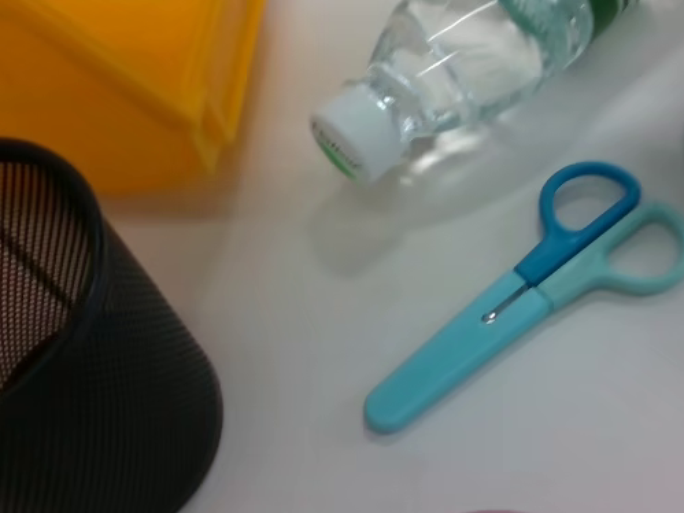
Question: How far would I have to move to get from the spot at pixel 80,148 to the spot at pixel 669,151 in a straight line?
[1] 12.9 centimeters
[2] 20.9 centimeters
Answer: 2

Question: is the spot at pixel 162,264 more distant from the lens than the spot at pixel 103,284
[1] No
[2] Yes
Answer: 2

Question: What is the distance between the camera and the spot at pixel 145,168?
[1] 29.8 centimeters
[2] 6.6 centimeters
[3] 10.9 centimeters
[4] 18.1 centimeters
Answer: 1

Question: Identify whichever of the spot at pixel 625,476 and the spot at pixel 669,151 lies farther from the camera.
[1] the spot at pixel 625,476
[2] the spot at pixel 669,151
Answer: 2

